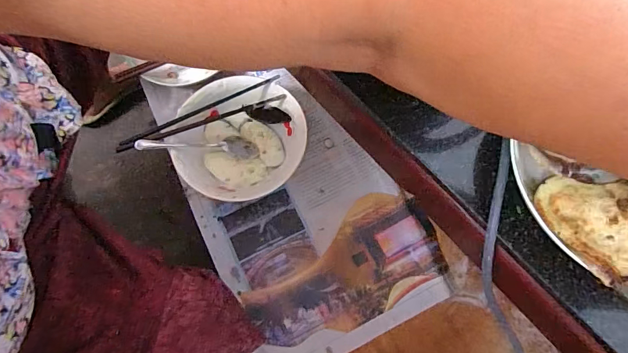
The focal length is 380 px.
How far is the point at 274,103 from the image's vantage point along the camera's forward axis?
1.822 feet

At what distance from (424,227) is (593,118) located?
15.44 inches

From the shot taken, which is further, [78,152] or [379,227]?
[78,152]

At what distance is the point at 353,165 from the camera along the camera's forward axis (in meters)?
0.58

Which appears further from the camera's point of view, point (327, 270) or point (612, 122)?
point (327, 270)

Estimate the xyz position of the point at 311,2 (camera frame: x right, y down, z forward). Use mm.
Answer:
(-1, -66, 142)

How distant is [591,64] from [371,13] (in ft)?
0.29

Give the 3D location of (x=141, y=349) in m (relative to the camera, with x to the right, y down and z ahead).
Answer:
(-0.152, 0.152, 0.329)

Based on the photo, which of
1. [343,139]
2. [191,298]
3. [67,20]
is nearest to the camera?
[67,20]

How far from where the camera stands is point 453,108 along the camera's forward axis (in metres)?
0.19

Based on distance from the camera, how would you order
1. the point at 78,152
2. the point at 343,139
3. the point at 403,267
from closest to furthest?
1. the point at 403,267
2. the point at 343,139
3. the point at 78,152

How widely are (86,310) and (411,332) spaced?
38.8cm

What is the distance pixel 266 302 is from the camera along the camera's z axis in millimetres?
519

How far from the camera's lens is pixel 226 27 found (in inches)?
5.56

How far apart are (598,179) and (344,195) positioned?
0.34 m

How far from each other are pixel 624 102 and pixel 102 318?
1.325 feet

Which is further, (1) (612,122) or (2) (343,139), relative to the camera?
(2) (343,139)

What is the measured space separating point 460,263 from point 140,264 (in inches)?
16.35

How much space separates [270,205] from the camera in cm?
56.6

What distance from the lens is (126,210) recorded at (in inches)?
32.84

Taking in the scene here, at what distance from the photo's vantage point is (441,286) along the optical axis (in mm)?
518

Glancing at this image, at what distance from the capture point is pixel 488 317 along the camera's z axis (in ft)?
1.68

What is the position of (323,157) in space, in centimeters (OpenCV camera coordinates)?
(1.5, -3.0, 59.2)
